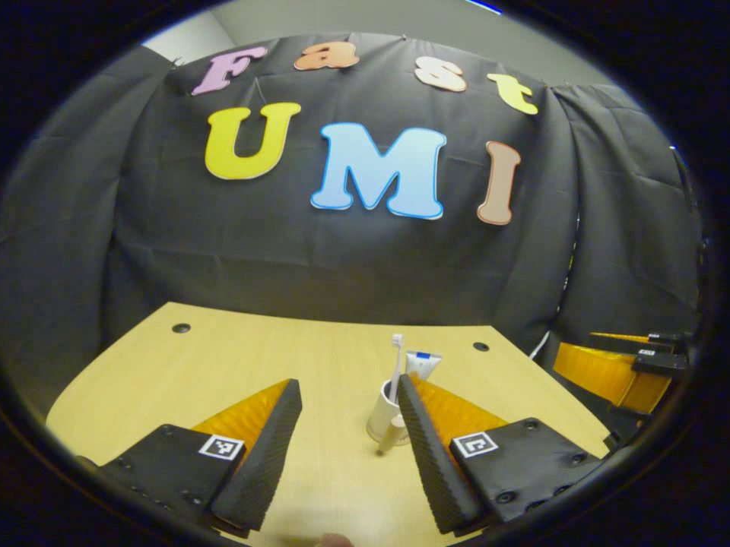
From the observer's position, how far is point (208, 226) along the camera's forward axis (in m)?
0.588

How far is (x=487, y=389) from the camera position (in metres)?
0.472

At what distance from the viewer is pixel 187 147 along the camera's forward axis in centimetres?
48.3

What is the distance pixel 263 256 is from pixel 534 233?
870 millimetres

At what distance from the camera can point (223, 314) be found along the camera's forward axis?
2.183ft

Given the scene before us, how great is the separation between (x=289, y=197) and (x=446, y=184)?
0.434m

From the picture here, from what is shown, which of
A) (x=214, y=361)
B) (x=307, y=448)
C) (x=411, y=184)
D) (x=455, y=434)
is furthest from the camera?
(x=411, y=184)

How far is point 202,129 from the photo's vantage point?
0.476 meters

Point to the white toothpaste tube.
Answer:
[420,365]

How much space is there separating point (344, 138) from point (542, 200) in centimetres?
67.5

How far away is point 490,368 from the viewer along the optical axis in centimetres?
56.3

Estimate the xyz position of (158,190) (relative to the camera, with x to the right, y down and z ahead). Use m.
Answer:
(-0.623, -0.299, 0.501)

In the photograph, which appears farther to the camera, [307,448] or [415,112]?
[415,112]

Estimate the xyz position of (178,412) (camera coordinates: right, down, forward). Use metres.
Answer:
(-0.323, 0.277, 0.262)

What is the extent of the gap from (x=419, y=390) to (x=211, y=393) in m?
0.429

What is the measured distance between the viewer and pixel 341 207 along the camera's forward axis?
62.2 centimetres

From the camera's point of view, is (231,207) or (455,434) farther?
(231,207)

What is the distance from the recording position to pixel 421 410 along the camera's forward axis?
97 millimetres
